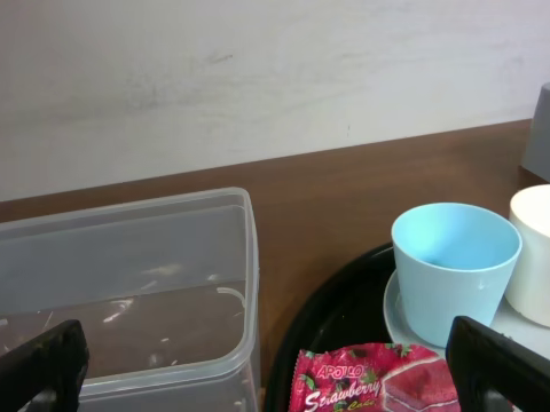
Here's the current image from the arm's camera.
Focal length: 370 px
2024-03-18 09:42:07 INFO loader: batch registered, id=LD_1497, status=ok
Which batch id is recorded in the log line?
LD_1497
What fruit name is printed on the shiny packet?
Strawberry
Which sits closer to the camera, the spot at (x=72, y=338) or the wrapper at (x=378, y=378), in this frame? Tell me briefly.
The spot at (x=72, y=338) is nearer the lens.
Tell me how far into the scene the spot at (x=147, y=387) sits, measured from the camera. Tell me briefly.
7.0 inches, roughly.
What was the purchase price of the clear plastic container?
The photo does not show what the clear plastic container cost.
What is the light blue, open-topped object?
A cup
